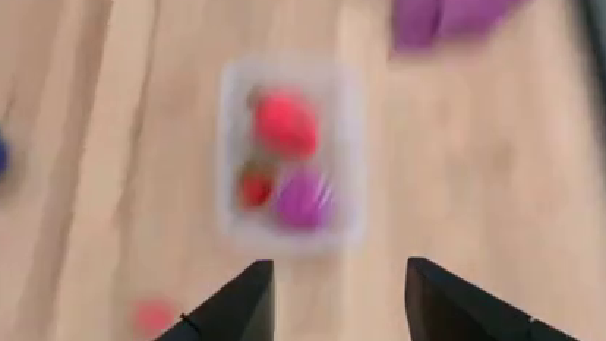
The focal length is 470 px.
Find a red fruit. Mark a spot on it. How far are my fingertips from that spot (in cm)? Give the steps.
Where the fingertips would meet: pixel (338, 277), depth ~ 10.9 cm
Red fruit: pixel (286, 122), depth ~ 41.0 cm
Forward = object depth - fingertip depth = 41.0 - 10.9 = 30.1 cm
Right of the fingertips ~ -1.6 cm
Down from the fingertips ~ -8.3 cm
Straight-line distance = sqrt(forward**2 + right**2 + down**2) = sqrt(30.1**2 + (-1.6)**2 + (-8.3)**2) = 31.3 cm
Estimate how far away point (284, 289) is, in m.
0.407
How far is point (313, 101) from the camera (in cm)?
47.3
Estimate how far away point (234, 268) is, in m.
0.406
